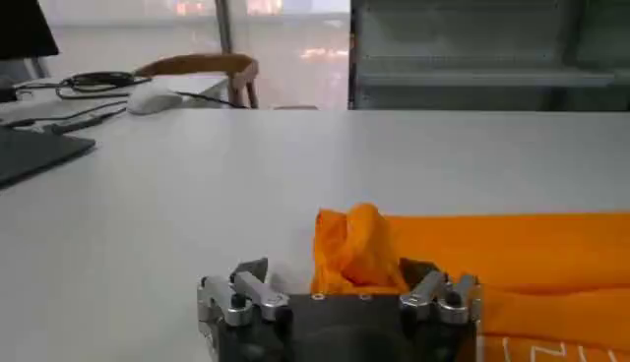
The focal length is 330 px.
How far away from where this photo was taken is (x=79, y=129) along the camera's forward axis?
1.754 feet

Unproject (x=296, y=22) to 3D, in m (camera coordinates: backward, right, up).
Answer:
(-1.704, -0.102, 0.858)

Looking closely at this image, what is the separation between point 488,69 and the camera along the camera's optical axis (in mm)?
1259

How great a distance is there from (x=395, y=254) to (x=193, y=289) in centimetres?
14.5

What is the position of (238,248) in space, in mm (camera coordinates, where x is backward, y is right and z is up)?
(-258, -61, -50)

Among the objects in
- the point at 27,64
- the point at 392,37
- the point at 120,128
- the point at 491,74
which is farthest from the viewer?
the point at 27,64

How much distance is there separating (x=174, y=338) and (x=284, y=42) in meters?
1.797

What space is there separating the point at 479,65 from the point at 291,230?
1378 millimetres

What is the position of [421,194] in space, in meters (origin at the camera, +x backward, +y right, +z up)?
(-0.324, 0.106, -0.009)

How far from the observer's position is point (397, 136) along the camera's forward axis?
1.560 ft

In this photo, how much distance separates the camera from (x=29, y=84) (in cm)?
89.8

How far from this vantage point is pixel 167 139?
484 mm

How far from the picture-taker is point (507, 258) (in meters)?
0.234

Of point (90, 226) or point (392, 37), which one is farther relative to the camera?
point (392, 37)

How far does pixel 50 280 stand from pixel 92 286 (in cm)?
3.4

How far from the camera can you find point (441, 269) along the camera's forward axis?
0.228 m

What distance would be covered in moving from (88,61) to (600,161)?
2438 mm

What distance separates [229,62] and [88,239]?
5.197 feet

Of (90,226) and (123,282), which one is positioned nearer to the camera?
(123,282)

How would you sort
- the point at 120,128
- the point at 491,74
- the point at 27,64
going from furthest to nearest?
the point at 27,64 > the point at 491,74 > the point at 120,128

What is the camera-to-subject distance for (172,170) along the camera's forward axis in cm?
38.6

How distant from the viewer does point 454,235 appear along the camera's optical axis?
0.852ft

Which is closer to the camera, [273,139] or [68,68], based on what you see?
[273,139]
